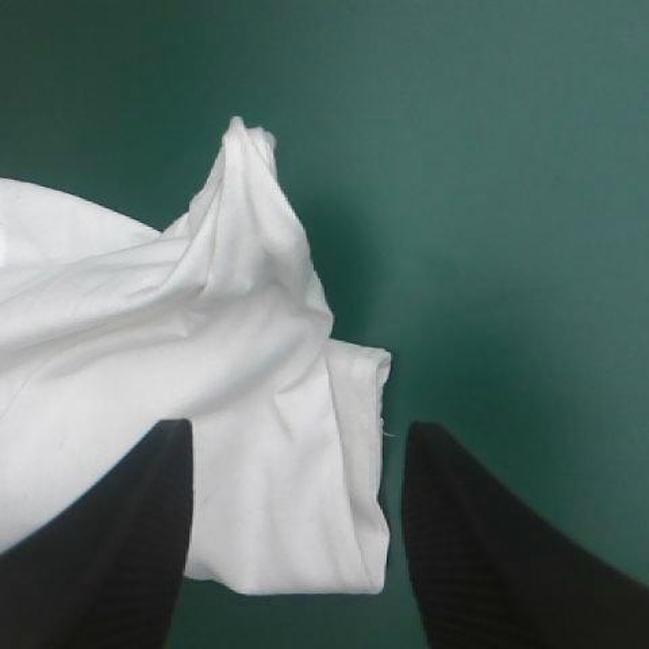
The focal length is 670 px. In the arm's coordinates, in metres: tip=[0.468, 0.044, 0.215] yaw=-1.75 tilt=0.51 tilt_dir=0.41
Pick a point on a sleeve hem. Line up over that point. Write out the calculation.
Sleeve hem: pixel (373, 407)
Going straight down, the gripper lands at: (397, 400)
Offset right in the picture ≈ -0.008 m
Offset up in the picture ≈ -0.002 m
Picture right, in the arm's axes = (cos(yaw), sin(yaw)) = (cos(-1.75), sin(-1.75)) = (-0.178, -0.984)
Picture up, in the arm's axes = (-sin(yaw), cos(yaw)) = (0.984, -0.178)
Move = offset right × picture right + offset up × picture up = -0.008 × (-0.178, -0.984) + (-0.002) × (0.984, -0.178) = (-0.001, 0.008) m
Goal = tip + move = (0.468, 0.044) + (-0.001, 0.008) = (0.467, 0.052) m
Length of the move = √((-0.001)² + 0.008²) = 0.008 m
Lined up to begin with (within 0.02 m)? 0.008 < 0.02, so yes
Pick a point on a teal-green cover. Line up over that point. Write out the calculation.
Teal-green cover: pixel (536, 203)
Going straight down, the gripper lands at: (397, 400)
Offset right in the picture ≈ 0.048 m
Offset up in the picture ≈ 0.072 m
Picture right, in the arm's axes = (cos(yaw), sin(yaw)) = (cos(-1.75), sin(-1.75)) = (-0.178, -0.984)
Picture up, in the arm's axes = (-sin(yaw), cos(yaw)) = (0.984, -0.178)
Move = offset right × picture right + offset up × picture up = 0.048 × (-0.178, -0.984) + 0.072 × (0.984, -0.178) = (0.062, -0.060) m
Goal = tip + move = (0.468, 0.044) + (0.062, -0.060) = (0.530, -0.016) m
Length of the move = √(0.062² + (-0.060)²) = 0.086 m
Lined up to begin with (within 0.02 m)? 0.086 ≥ 0.02, so no
